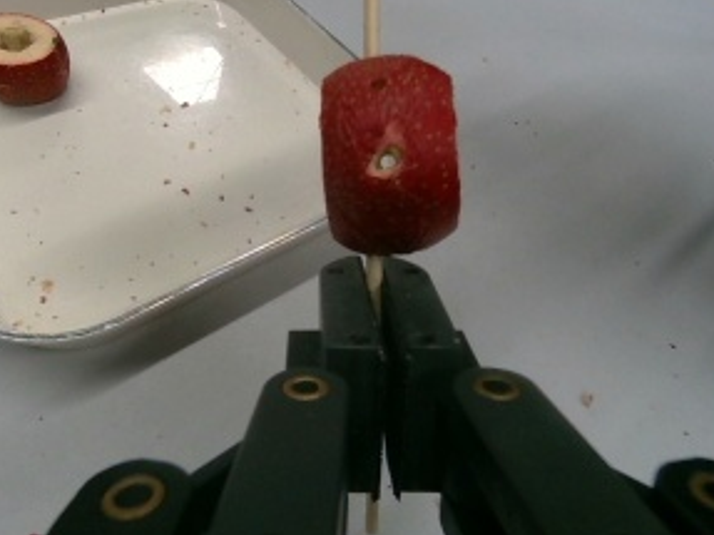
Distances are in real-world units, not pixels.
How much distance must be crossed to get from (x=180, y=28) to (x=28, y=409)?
0.527 ft

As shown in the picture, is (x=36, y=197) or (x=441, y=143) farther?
(x=36, y=197)

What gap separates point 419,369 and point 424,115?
0.032 metres

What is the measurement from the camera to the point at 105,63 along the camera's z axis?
0.190 meters

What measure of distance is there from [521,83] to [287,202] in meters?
0.141

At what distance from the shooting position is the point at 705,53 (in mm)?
317

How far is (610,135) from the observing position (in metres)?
0.245

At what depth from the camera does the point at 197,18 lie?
0.220 metres

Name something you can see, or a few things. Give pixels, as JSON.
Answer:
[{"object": "thin wooden skewer", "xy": [371, 3]}]

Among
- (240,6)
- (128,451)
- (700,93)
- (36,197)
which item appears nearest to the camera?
(128,451)

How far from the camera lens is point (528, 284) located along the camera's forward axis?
0.181 metres

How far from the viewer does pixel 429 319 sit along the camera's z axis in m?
0.075

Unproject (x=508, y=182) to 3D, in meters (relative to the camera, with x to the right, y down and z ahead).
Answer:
(0.057, -0.032, 0.210)

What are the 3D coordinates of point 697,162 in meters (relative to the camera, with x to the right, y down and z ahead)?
(0.149, -0.046, 0.248)

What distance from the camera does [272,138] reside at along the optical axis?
0.188 m

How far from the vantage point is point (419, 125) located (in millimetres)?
70

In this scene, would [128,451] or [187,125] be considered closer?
[128,451]

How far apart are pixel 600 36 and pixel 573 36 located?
1.9 cm
